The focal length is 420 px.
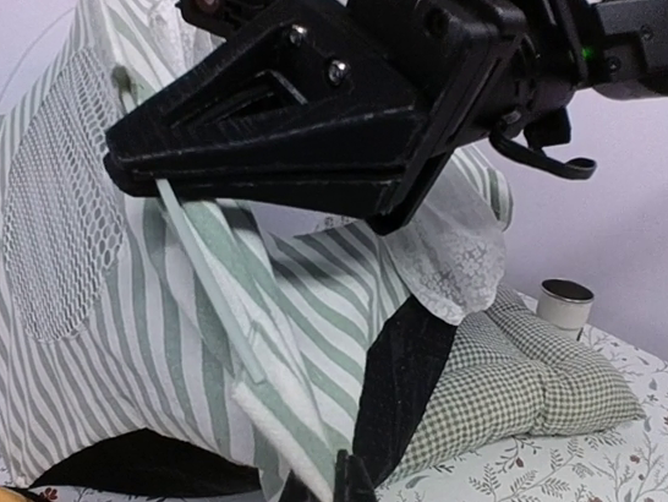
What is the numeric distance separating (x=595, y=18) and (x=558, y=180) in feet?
1.83

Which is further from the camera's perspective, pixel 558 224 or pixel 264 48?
pixel 558 224

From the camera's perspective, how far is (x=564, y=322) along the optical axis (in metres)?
0.46

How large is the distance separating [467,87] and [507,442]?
347 mm

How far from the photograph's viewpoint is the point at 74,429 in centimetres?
18.7

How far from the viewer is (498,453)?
0.32m

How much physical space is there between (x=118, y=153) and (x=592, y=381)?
40.8 cm

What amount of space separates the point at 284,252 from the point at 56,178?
14.6 cm

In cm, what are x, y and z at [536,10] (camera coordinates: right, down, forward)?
(8.2, -9.8, 13.7)

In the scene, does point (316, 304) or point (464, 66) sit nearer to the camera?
point (464, 66)

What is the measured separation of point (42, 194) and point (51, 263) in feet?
0.15

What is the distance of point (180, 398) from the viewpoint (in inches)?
5.00

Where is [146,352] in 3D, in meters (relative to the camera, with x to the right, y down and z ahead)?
(-0.067, 0.036, 0.136)

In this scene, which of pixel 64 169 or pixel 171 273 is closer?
pixel 171 273

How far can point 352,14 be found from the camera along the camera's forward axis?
10.3cm

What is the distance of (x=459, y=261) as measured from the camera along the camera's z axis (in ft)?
0.78

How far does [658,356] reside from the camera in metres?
0.47

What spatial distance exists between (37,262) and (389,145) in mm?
213

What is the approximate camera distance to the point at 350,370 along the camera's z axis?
0.414ft

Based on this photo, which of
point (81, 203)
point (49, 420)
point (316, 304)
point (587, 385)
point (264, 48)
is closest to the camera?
point (264, 48)

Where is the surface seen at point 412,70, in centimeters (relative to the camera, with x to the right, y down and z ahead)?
(1.8, -4.1, 8.8)

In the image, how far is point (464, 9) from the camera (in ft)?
0.26

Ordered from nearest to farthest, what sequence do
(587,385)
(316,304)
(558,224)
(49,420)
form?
(316,304) → (49,420) → (587,385) → (558,224)
